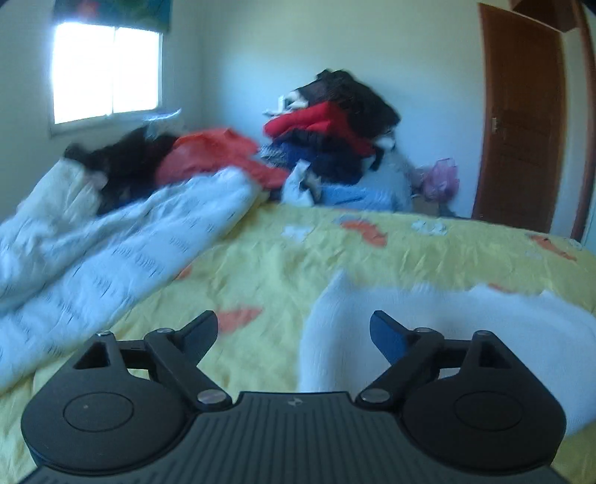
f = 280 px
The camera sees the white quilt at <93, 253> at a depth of 36.3 centimeters.
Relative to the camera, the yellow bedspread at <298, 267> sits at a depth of 44.4 centimeters.
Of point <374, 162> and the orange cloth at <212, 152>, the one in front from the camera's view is the orange cloth at <212, 152>.
